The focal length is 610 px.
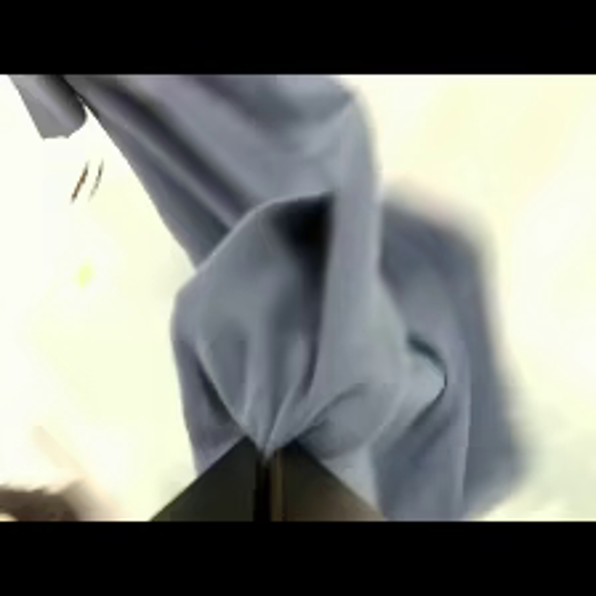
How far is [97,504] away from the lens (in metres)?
0.68

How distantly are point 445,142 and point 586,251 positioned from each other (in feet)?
0.47

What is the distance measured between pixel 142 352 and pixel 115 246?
16.0cm

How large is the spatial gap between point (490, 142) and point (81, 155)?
0.59 m

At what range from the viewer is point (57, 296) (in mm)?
824

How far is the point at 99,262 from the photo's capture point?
0.78 metres

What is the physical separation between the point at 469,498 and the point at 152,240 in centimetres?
46.0

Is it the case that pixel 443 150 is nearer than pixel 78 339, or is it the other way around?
pixel 443 150

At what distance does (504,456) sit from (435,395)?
2.52 inches

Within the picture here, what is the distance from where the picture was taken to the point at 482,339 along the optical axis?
458 mm

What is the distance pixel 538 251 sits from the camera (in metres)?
0.44

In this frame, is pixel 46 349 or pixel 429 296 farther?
pixel 46 349

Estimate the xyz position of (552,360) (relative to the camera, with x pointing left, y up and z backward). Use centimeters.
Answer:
(-20.6, -2.1, -42.9)

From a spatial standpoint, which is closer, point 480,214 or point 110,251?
point 480,214

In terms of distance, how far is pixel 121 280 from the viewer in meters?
0.75

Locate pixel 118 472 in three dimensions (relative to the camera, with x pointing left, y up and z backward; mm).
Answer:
(155, -156, -672)

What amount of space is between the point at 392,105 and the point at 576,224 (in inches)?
7.61

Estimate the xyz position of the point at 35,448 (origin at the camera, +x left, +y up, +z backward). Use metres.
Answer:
(0.279, -0.147, -0.765)

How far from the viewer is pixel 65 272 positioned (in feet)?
2.71

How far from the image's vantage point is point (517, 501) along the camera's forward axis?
42.1 centimetres

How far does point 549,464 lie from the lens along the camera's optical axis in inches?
16.37
